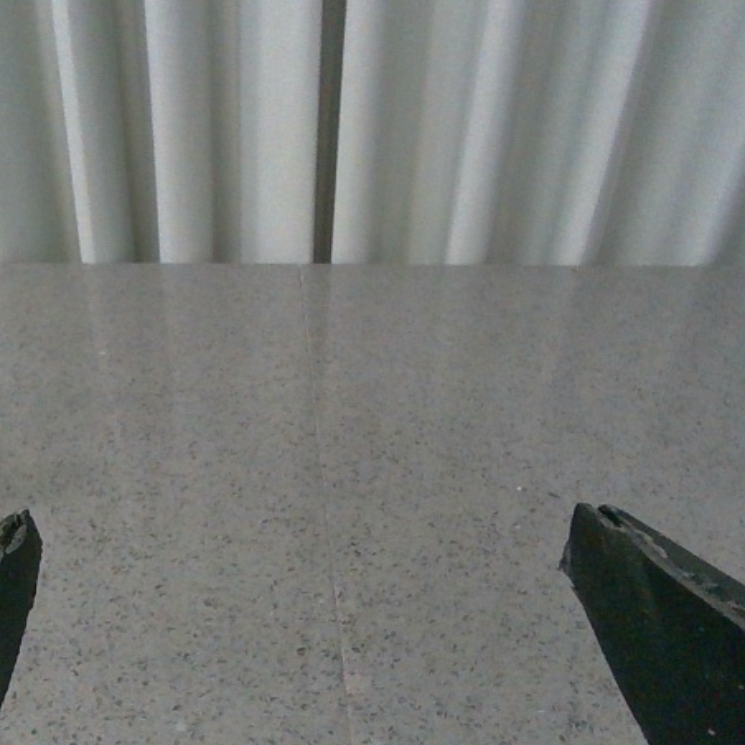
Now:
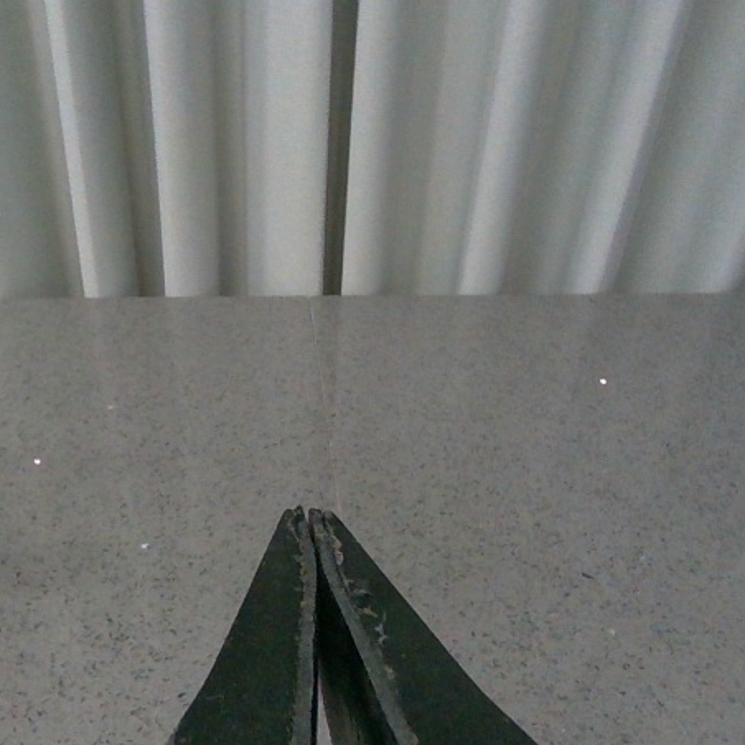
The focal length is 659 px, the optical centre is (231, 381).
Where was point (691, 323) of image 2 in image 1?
[669, 291]
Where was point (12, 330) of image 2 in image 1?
[9, 289]
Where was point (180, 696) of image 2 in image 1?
[157, 587]
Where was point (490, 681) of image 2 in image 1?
[454, 578]
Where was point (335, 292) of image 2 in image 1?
[325, 261]
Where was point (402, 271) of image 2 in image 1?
[391, 242]
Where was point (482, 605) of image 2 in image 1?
[450, 518]
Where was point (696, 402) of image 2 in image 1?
[669, 356]
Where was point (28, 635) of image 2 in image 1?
hidden
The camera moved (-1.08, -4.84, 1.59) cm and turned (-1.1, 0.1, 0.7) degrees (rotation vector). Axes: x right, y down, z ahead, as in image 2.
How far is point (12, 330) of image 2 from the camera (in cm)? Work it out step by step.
Same point in image 1: (9, 289)
Lens distortion: small
Without the rotation = (9, 289) rotated by (1.1, -0.1, -0.7) degrees = (6, 279)
Shift in y = 279 − 330 = -51 px
Pixels from centre = 279 − 381 = -102 px
Depth = (focal length × move down − pixels from centre × move ahead) / shift = (659 × (-4.84) − (-102) × 1.59) / (-51) = (-3189.56 − (-162.18)) / (-51) = -3027.38 / (-51) = 59.4 cm
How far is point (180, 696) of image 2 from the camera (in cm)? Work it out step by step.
Same point in image 1: (157, 587)
Lens distortion: small
Without the rotation = (157, 587) rotated by (1.1, -0.1, -0.7) degrees = (159, 574)
Shift in y = 574 − 696 = -122 px
Pixels from centre = 574 − 381 = 193 px
Depth = (focal length × move down − pixels from centre × move ahead) / shift = (659 × (-4.84) − 193 × 1.59) / (-122) = (-3189.56 − 306.87) / (-122) = -3496.43 / (-122) = 28.7 cm
